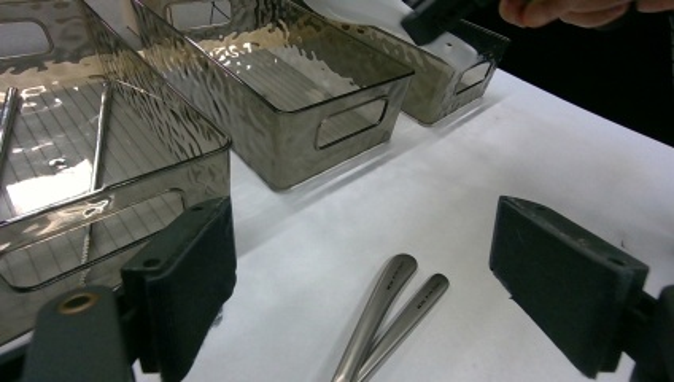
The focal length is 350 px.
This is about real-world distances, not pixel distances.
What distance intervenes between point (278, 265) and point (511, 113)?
0.381 meters

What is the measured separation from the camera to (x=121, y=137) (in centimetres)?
29.5

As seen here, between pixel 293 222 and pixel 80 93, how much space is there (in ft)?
0.833

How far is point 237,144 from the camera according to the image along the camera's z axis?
0.296 meters

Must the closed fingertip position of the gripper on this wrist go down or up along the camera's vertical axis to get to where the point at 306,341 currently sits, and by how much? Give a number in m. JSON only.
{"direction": "down", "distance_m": 0.080}

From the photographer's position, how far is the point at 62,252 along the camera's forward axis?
0.211 meters

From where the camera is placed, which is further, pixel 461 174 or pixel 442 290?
pixel 461 174

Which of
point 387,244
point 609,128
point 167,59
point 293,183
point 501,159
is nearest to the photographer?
point 387,244

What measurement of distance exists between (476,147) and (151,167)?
323 millimetres

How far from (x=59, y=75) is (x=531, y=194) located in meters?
0.478

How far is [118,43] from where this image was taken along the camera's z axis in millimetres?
280

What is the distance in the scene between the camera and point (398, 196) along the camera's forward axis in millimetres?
304

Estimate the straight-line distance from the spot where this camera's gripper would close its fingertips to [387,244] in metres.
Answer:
0.157

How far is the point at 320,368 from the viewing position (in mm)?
193

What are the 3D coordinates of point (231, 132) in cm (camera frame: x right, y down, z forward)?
(-9.1, -5.0, 29.6)

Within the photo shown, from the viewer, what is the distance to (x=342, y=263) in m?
0.245

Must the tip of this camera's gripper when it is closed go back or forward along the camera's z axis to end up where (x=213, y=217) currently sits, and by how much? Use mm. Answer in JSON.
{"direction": "back", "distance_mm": 29}

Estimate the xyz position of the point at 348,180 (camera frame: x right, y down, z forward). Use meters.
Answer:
(0.011, -0.010, 0.308)

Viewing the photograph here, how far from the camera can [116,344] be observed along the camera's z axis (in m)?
0.051

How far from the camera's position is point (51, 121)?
0.969 ft

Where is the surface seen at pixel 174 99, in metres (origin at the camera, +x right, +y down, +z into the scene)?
(-0.113, -0.064, 0.238)

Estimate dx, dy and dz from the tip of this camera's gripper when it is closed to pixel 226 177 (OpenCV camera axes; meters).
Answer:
(-0.077, -0.016, 0.098)

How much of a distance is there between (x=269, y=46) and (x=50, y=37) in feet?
0.765

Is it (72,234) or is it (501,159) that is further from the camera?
(501,159)

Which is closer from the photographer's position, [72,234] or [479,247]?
[72,234]

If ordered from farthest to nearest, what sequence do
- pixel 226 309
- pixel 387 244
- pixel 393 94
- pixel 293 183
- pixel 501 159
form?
1. pixel 501 159
2. pixel 393 94
3. pixel 293 183
4. pixel 387 244
5. pixel 226 309
